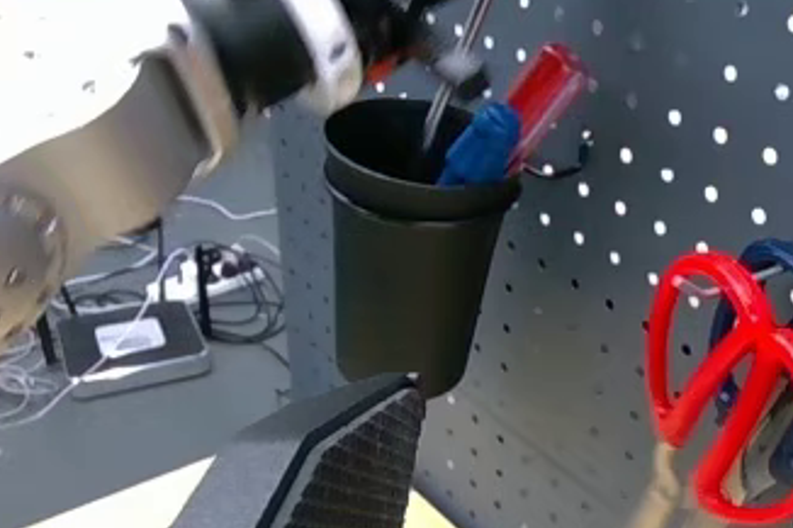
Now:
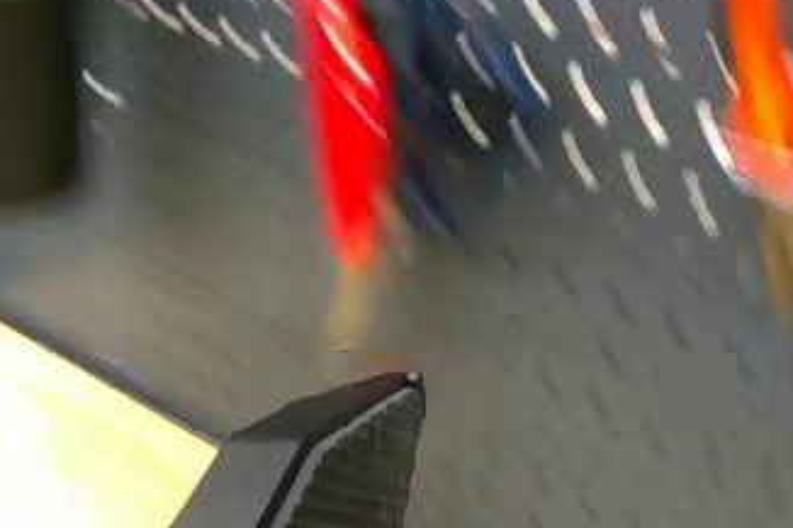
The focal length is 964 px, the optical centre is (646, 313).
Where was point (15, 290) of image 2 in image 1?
hidden
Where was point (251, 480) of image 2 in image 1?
on the gripper
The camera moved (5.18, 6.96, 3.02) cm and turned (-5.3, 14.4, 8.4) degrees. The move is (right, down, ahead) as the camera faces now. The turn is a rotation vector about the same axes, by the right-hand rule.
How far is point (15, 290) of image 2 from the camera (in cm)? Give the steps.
Match in image 1: hidden, so can't triangulate
Depth by eye ~ 53.8 cm
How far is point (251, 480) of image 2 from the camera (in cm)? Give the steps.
Match in image 1: it moves with the camera, so can't triangulate
Depth by eye ~ 7.5 cm
